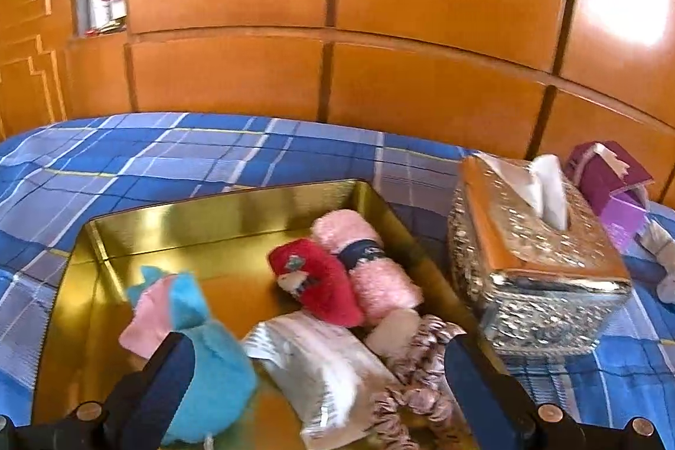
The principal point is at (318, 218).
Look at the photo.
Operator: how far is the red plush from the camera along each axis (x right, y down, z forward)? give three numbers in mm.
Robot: [-1, 35, 261]
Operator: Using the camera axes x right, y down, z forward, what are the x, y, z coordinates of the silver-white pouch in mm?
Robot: [3, 80, 199]
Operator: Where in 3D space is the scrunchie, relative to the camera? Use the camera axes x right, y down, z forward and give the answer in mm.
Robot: [57, 102, 184]
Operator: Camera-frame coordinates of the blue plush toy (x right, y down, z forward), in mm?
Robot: [-56, 75, 170]
